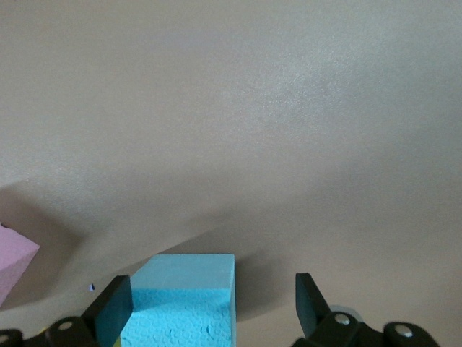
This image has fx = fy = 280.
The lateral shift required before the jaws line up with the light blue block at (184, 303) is 0.6 in to the left.
